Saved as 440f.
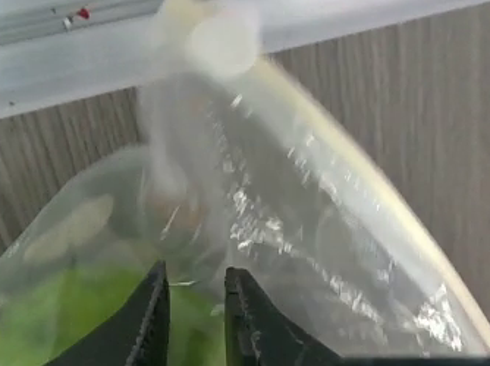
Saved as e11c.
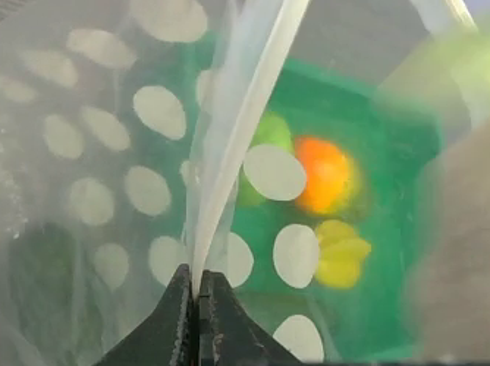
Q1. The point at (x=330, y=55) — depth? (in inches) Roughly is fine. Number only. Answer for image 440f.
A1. 8

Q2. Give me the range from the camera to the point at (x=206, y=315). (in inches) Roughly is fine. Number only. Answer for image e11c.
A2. 4

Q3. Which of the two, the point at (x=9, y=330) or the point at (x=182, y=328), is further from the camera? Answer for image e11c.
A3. point at (x=9, y=330)

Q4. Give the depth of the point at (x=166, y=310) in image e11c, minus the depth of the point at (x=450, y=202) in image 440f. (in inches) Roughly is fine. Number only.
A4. -5

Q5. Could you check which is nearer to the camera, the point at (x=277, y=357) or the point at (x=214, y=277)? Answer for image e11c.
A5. point at (x=277, y=357)

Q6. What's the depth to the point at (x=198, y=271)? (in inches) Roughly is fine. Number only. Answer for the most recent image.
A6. 5

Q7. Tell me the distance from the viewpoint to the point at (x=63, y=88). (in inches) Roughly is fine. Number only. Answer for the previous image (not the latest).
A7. 7

